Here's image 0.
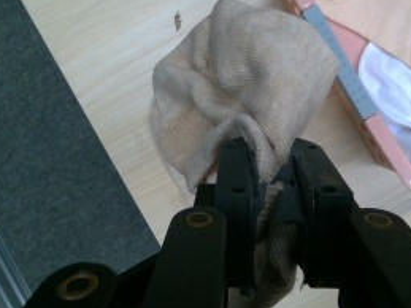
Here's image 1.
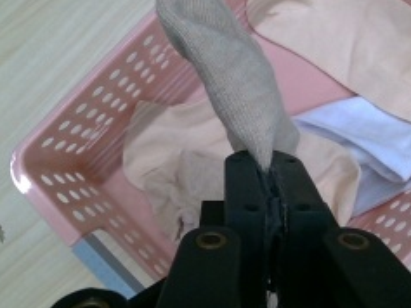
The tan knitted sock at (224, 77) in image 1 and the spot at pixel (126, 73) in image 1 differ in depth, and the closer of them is the tan knitted sock at (224, 77) in image 1.
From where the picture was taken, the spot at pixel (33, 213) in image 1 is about 313 mm away.
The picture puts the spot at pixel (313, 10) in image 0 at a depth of 208 mm.
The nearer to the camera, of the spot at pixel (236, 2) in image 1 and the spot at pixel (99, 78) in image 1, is the spot at pixel (99, 78) in image 1.
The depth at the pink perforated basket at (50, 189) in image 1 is 237 mm.
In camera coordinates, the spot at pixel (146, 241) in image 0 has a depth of 971 mm.
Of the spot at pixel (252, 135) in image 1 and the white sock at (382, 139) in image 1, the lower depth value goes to the spot at pixel (252, 135) in image 1.
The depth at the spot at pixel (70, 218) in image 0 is 990 mm.
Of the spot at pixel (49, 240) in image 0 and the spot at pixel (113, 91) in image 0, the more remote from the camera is the spot at pixel (49, 240) in image 0.
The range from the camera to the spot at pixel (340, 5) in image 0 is 274 mm.
